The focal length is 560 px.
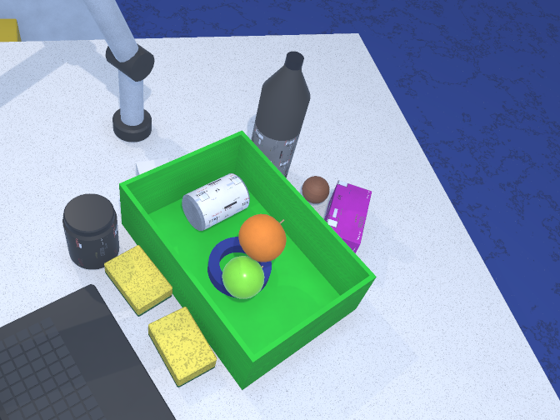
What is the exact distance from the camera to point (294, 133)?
1.032 meters

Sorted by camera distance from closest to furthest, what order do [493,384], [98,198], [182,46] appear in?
1. [98,198]
2. [493,384]
3. [182,46]

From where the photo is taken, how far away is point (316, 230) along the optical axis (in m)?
1.008

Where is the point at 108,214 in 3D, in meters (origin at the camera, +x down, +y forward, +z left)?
(0.007, 0.916, 0.278)

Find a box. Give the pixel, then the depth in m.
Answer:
(348, 212), 1.066 m

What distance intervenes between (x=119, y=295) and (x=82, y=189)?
24.1 centimetres

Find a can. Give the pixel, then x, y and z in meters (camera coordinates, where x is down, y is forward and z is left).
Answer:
[215, 202], at (-0.015, 1.027, 0.118)

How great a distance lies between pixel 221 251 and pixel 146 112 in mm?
365

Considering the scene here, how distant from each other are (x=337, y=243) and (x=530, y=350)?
0.427 m

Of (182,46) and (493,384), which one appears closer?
(493,384)

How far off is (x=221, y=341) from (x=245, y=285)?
9.7cm

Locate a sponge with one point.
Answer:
(138,280)

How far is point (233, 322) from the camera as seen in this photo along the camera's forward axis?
0.969m

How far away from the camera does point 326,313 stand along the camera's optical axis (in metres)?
0.893

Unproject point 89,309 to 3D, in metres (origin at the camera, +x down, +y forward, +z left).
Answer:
(0.163, 0.926, 0.313)

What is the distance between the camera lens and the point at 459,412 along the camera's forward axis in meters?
0.951

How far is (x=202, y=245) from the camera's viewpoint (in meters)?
1.049

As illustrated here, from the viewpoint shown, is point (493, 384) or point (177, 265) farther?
point (493, 384)

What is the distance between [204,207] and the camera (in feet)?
3.333

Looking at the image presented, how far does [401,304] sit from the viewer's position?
1.056 meters
